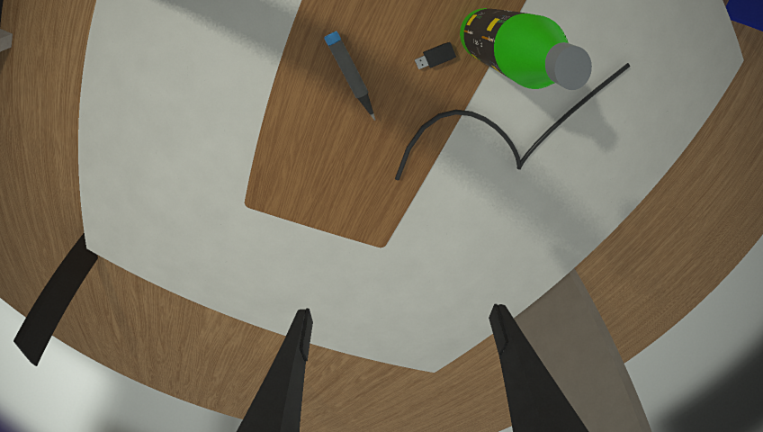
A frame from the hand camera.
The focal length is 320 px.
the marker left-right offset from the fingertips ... 4 centimetres left.
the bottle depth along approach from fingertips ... 14 centimetres.
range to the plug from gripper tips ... 28 centimetres.
